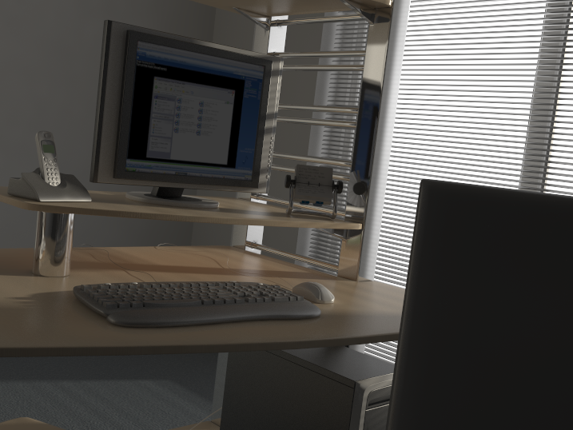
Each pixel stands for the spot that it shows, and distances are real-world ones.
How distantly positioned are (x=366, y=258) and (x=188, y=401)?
4.25 ft

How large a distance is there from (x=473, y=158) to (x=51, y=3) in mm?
1944

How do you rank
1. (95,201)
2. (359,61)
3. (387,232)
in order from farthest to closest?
1. (359,61)
2. (387,232)
3. (95,201)

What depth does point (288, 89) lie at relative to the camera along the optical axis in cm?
335

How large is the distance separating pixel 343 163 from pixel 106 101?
69cm

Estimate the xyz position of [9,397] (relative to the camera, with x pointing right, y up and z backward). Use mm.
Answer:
(-1061, -699, -2686)

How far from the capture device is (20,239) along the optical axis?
3189mm

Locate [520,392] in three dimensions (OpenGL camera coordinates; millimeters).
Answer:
(262, -199, -800)

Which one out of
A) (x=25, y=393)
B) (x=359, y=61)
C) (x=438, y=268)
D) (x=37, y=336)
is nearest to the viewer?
(x=438, y=268)

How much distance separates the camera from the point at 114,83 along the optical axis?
1.64 metres

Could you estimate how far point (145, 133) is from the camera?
170cm

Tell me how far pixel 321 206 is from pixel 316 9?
0.55 metres

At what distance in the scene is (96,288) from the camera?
1367 millimetres

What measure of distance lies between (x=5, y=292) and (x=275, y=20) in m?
1.25

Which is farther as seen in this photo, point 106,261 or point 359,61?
point 359,61

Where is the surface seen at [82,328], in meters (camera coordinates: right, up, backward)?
(-0.34, -0.19, -1.16)

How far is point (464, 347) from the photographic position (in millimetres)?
823

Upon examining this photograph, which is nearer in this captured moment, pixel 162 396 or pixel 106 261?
pixel 106 261

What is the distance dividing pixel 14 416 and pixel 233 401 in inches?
41.6

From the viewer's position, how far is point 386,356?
2999mm

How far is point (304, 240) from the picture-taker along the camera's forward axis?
3.32 meters

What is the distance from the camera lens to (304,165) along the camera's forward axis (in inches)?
75.2

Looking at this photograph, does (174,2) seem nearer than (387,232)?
No
